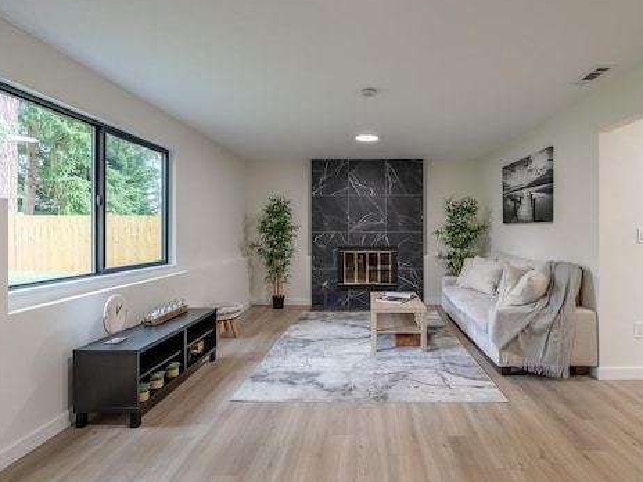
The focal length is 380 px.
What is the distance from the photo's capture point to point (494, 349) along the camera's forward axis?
10.6 feet

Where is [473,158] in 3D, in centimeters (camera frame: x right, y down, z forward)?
(252, -136, 604)

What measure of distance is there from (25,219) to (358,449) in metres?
2.45

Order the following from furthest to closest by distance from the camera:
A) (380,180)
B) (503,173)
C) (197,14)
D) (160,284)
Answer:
(380,180), (503,173), (160,284), (197,14)

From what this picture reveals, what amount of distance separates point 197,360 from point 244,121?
2.36 meters

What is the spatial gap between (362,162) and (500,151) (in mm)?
2153

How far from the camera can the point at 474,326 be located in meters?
3.74

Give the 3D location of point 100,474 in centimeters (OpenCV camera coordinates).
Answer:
(-110, 118, 213)

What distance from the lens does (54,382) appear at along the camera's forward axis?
258cm

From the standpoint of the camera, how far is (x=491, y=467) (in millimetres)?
1936

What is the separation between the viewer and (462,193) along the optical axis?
20.3ft

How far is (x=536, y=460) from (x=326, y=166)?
5070mm

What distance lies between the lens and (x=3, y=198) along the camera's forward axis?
7.39 feet

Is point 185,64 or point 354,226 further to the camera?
point 354,226

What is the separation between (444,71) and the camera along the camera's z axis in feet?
8.59

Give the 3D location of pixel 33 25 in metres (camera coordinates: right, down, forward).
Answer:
(-1.58, -1.21, 2.32)

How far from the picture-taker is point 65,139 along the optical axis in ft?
9.55

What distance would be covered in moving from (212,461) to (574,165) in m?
3.61

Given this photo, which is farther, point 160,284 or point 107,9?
point 160,284

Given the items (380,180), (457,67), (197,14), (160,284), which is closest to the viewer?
(197,14)

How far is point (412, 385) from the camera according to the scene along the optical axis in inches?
118

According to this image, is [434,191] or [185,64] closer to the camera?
[185,64]

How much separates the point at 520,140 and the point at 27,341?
493cm
